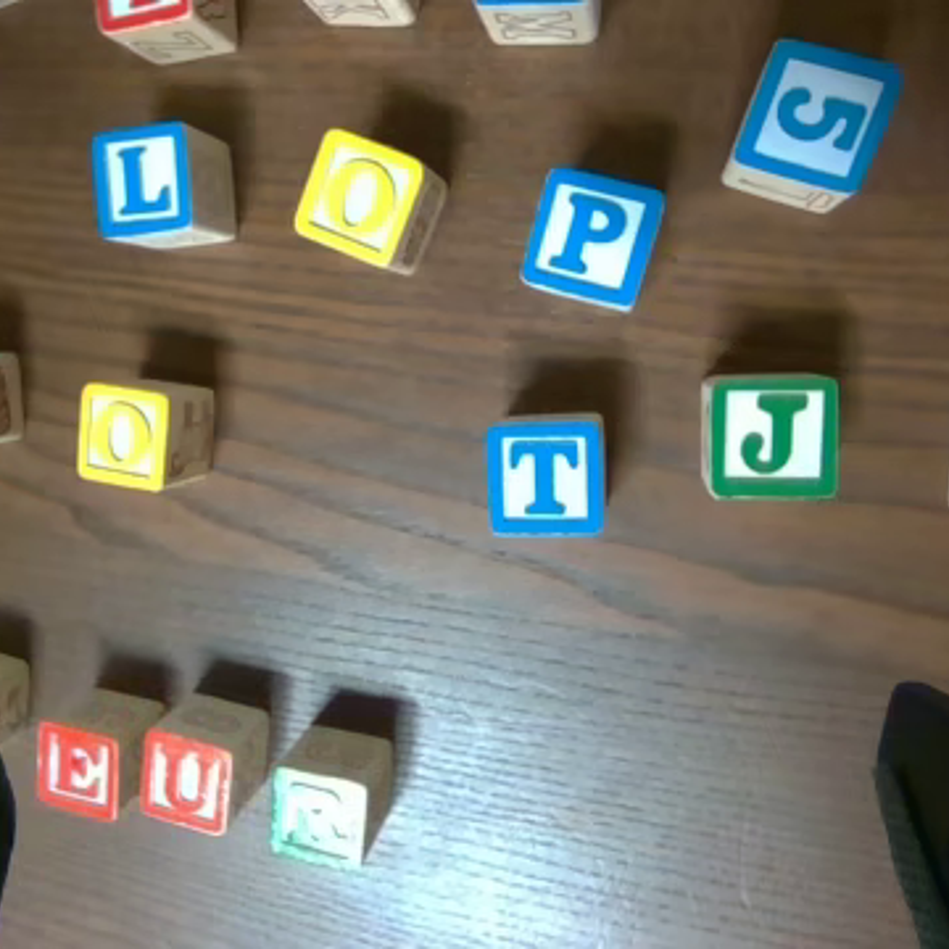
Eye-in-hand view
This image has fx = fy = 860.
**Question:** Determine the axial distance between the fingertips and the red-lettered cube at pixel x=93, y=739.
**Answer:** around 14.3 cm

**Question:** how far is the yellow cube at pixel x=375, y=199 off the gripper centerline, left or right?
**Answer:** 1.2 cm to the left

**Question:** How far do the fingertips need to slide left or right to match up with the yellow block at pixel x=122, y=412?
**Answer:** 8.9 cm to the left

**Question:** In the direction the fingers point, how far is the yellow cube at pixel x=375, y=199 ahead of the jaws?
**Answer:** around 16.7 cm

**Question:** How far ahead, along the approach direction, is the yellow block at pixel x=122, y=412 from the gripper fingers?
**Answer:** around 16.8 cm

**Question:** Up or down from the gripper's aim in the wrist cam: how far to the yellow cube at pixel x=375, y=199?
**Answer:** 4.2 cm up

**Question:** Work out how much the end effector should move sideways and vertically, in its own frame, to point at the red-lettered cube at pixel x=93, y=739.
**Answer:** 10.6 cm to the left and 12.3 cm down

